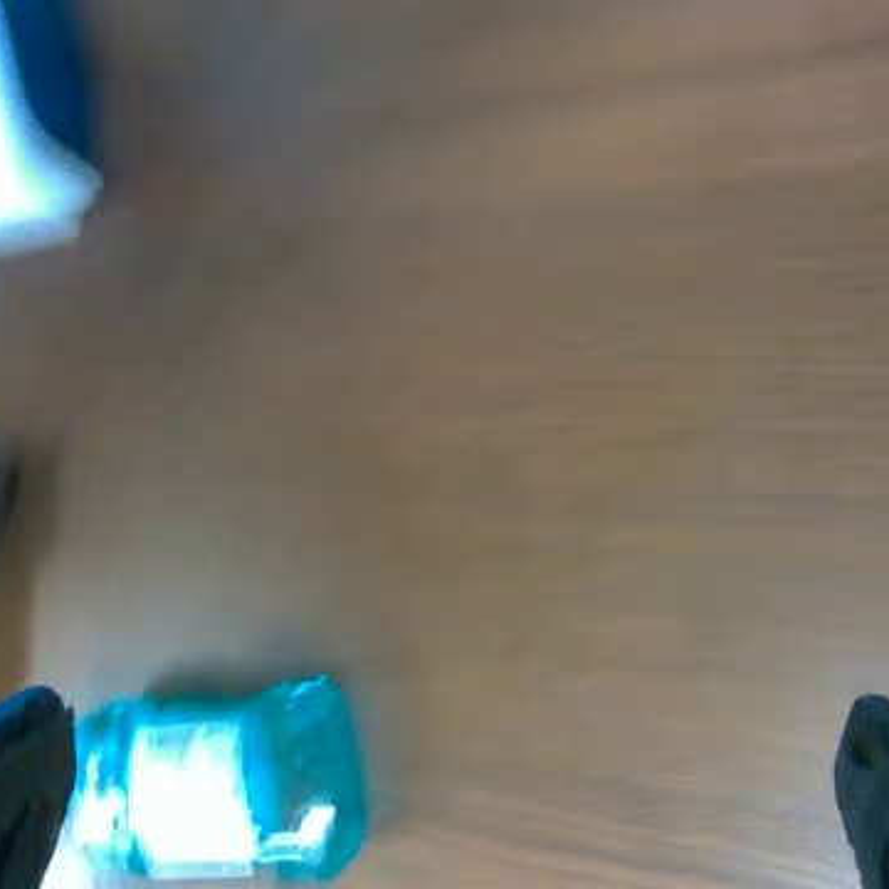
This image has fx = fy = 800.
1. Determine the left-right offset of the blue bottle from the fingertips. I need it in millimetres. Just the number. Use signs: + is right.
-94
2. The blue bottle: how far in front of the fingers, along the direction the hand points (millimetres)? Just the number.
164
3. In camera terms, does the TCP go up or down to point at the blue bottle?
down
